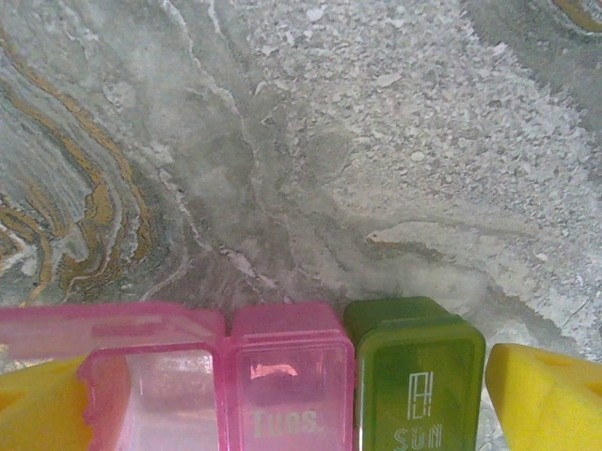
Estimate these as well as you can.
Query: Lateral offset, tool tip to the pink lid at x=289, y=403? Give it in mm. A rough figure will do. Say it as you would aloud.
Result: Left four millimetres.
